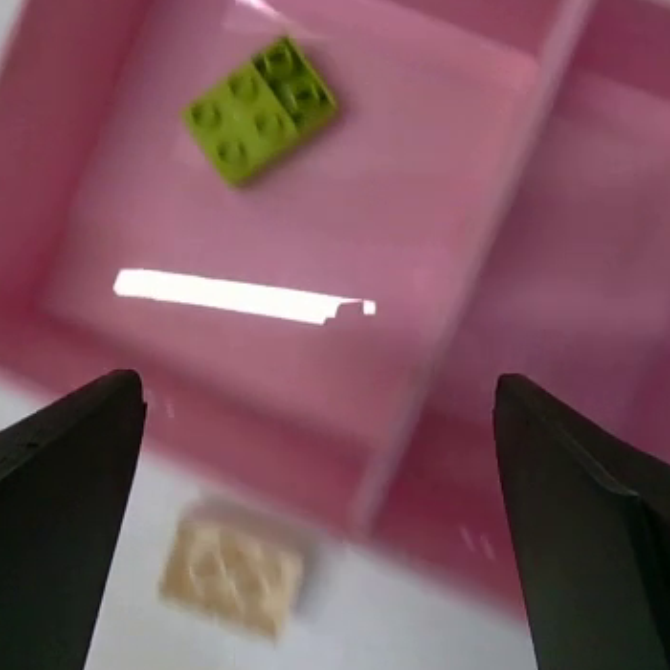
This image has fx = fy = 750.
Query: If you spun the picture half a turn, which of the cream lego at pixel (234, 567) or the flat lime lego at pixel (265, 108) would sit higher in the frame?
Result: the cream lego
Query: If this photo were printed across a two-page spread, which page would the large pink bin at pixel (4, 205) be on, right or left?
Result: left
